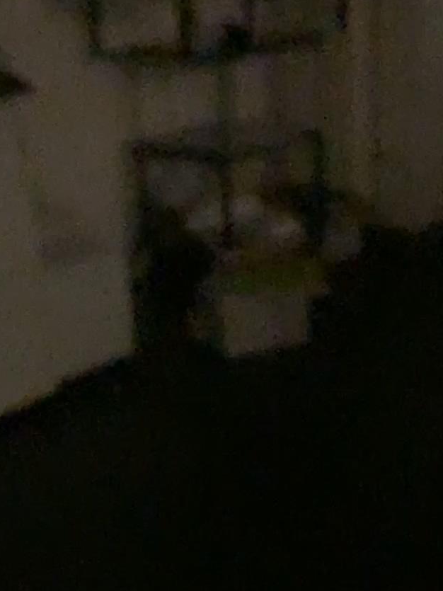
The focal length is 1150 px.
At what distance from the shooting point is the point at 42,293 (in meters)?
3.48

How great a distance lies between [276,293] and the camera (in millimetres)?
3806

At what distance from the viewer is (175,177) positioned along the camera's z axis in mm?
4820

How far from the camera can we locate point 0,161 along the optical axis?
3.24 metres

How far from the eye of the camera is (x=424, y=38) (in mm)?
4598

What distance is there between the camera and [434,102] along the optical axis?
4747 mm

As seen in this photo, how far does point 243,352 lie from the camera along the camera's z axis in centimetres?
381

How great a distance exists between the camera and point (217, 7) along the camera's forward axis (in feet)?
15.3
